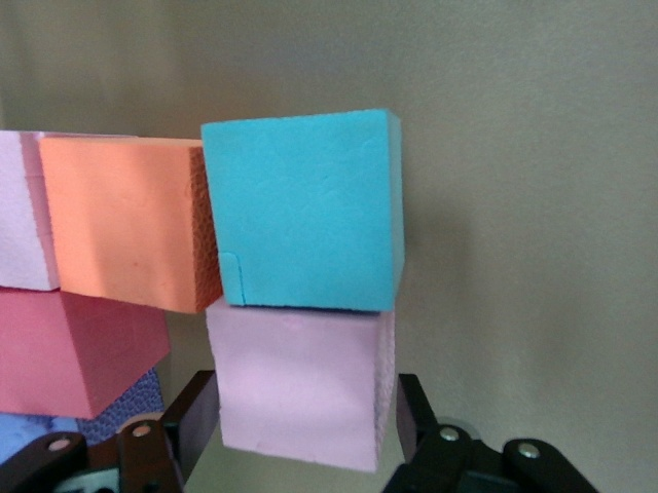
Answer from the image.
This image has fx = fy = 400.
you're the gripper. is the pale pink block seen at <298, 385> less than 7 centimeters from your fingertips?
Yes.
